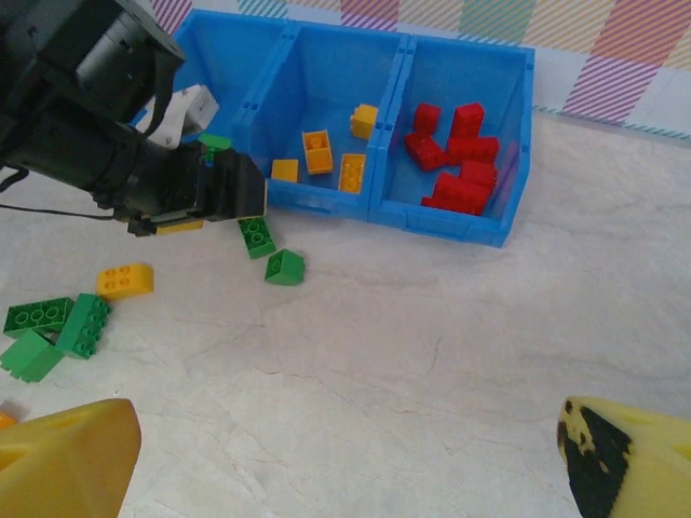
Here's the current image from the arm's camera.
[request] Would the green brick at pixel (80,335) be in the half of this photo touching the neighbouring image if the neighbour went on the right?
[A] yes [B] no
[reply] [B] no
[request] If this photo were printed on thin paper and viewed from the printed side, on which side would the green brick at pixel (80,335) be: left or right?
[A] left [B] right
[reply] [A] left
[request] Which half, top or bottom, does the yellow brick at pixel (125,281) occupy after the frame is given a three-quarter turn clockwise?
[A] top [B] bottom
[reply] [B] bottom
